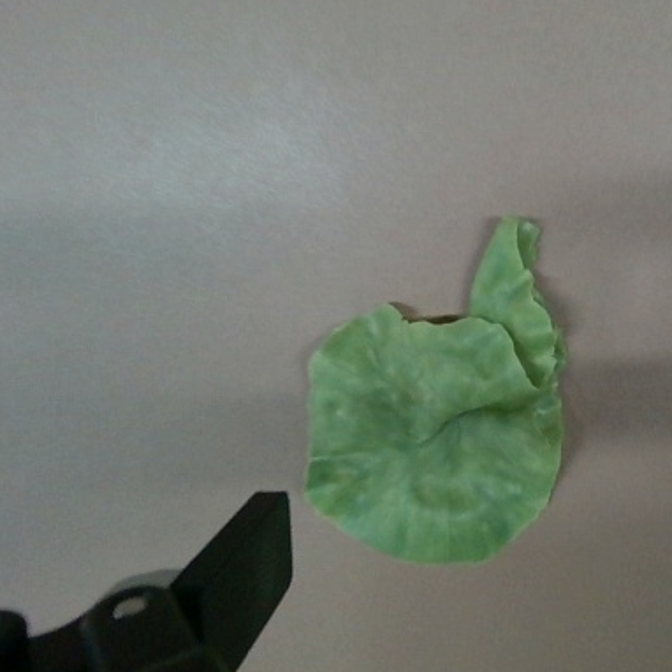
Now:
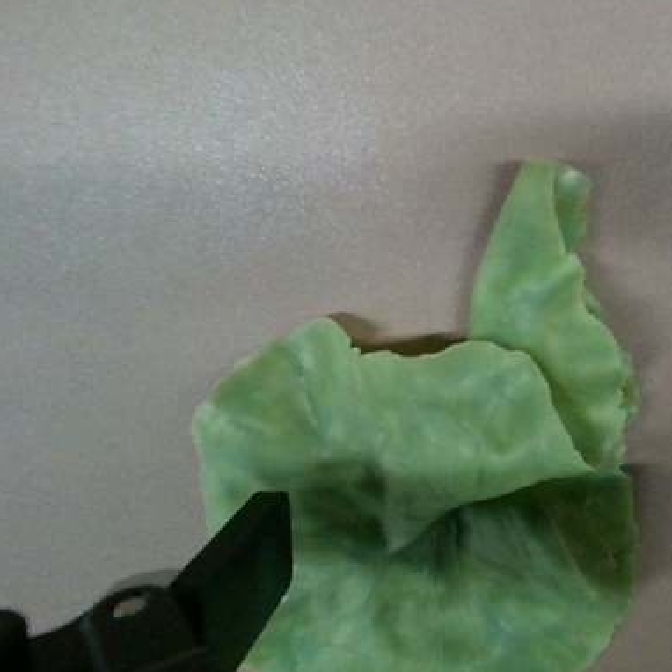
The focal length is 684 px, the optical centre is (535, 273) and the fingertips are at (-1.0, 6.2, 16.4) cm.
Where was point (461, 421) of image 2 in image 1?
[464, 361]
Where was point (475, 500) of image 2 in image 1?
[470, 408]
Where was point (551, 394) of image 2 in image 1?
[514, 347]
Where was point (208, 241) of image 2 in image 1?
[312, 259]
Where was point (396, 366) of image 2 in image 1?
[428, 330]
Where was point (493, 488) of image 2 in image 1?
[480, 401]
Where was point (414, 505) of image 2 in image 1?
[435, 412]
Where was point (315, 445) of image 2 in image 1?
[377, 378]
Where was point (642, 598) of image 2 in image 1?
[567, 475]
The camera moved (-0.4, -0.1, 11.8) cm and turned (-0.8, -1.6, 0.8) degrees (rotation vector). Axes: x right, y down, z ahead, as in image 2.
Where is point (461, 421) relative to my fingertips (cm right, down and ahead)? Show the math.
Match in image 1: (464, 361)
Lens distortion: small
Corrected for the turn = (464, 361) rotated by (0.8, 1.6, -0.8) degrees = (485, 352)
Parallax in y = 352 − 421 = -69 px
Pixels from centre = 352 − 273 = 79 px
Depth = (focal length × move down − pixels from centre × move ahead) ÷ parallax = (684 × (-0.1) − 79 × 11.8) ÷ (-69) = (-68.4 − 932.2) ÷ (-69) = -1000.6 ÷ (-69) = 14.5 cm
Right of the camera = (x − centre x) × depth ÷ focal length = (461 − 535) × 14.5 ÷ 684 = -1.6 cm
Down from the camera = (y − centre y) × depth ÷ focal length = (421 − 273) × 14.5 ÷ 684 = 3.1 cm
From the fingertips = (right, down, depth) − fingertips = (-1.6, 3.1, 14.5) − (-1.0, 6.2, 16.4) = (-0.6, -3.1, -1.9) cm
If I closed now, would that point be between the fingertips? no
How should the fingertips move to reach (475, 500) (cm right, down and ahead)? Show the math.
Match in image 1: (470, 408)
Lens distortion: small
Corrected for the turn = (470, 408) rotated by (0.8, 1.6, -0.8) degrees = (491, 399)
Parallax in y = 399 − 500 = -101 px
Pixels from centre = 399 − 273 = 126 px
Depth = (focal length × move down − pixels from centre × move ahead) ÷ parallax = (684 × (-0.1) − 126 × 11.8) ÷ (-101) = (-68.4 − 1486.8) ÷ (-101) = -1555.2 ÷ (-101) = 15.4 cm
Right of the camera = (x − centre x) × depth ÷ focal length = (475 − 535) × 15.4 ÷ 684 = -1.4 cm
Down from the camera = (y − centre y) × depth ÷ focal length = (500 − 273) × 15.4 ÷ 684 = 5.1 cm
From the fingertips = (right, down, depth) − fingertips = (-1.4, 5.1, 15.4) − (-1.0, 6.2, 16.4) = (-0.4, -1.1, -1.0) cm
If I closed now, would that point be between the fingertips? maybe
